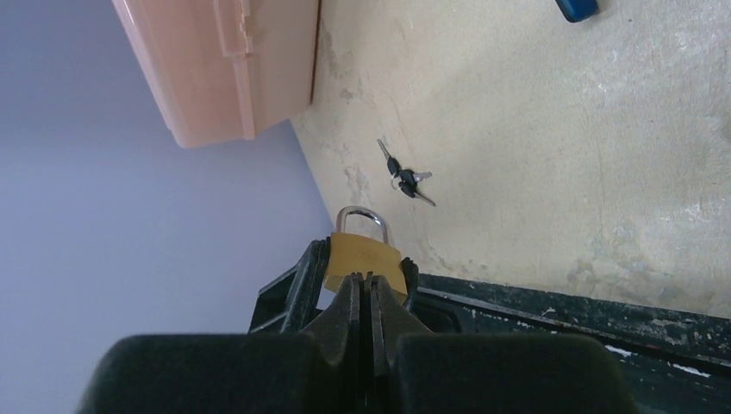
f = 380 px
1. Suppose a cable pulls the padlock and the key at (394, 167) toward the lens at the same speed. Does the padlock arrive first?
yes
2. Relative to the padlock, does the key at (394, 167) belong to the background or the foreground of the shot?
the background
